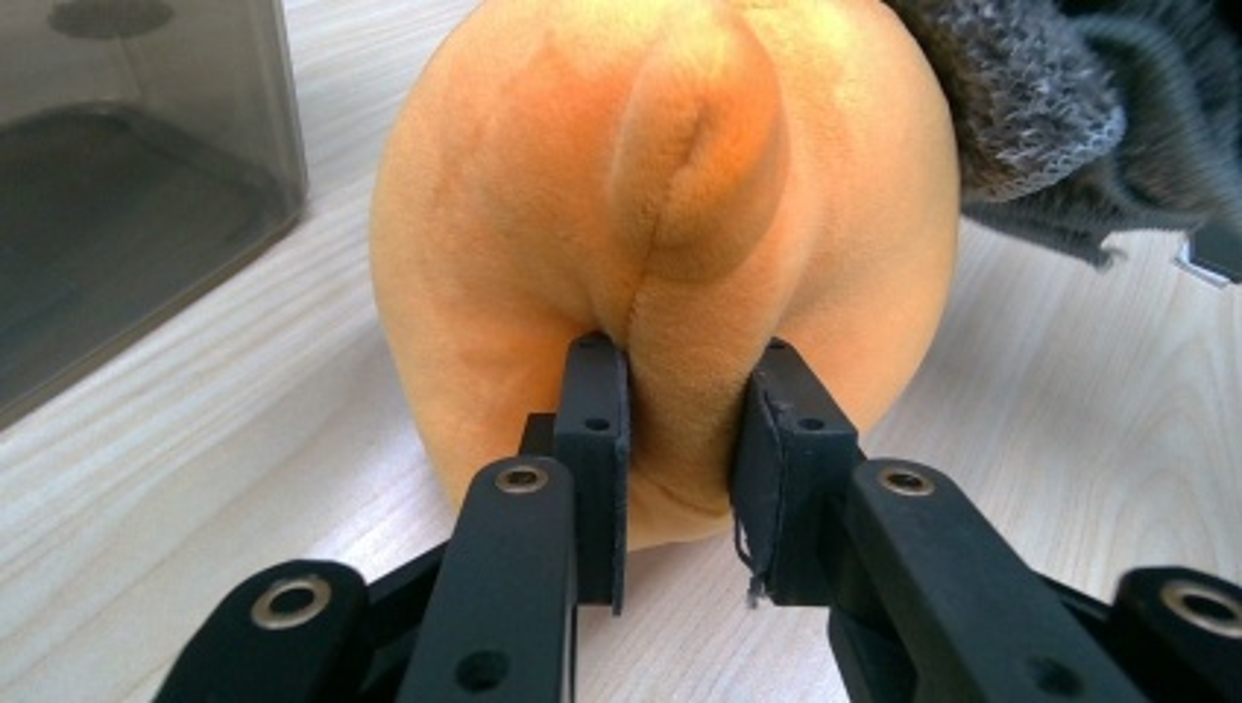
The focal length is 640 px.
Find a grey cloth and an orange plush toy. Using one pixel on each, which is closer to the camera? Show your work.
Grey cloth: pixel (1094, 83), depth: about 11.9 cm
Orange plush toy: pixel (669, 168), depth: about 7.2 cm
Depths: 7.2 < 11.9
Answer: orange plush toy
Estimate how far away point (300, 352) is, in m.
0.183
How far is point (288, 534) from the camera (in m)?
0.148
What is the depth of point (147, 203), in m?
0.163
